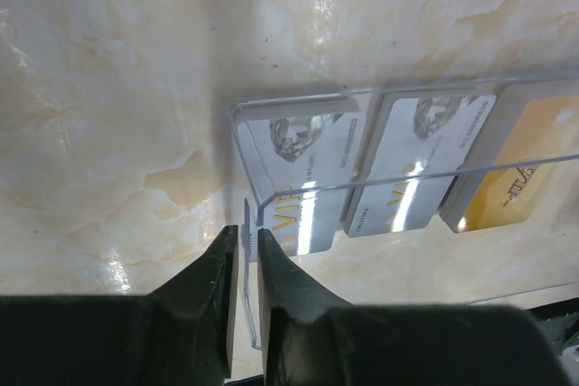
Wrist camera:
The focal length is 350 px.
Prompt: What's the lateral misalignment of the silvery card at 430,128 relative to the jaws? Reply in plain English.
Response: Maybe 3.4 inches right.

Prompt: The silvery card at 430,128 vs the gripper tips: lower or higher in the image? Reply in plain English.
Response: In the image, the silvery card at 430,128 appears higher than the gripper tips.

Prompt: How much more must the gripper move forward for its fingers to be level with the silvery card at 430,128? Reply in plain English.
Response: I'd say 1.9 inches.

